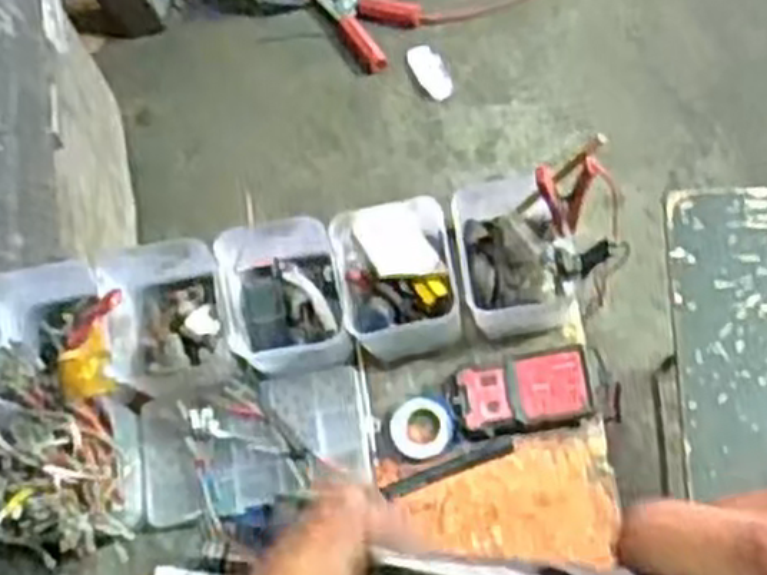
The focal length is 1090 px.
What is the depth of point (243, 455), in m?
0.835
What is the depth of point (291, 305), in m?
0.828
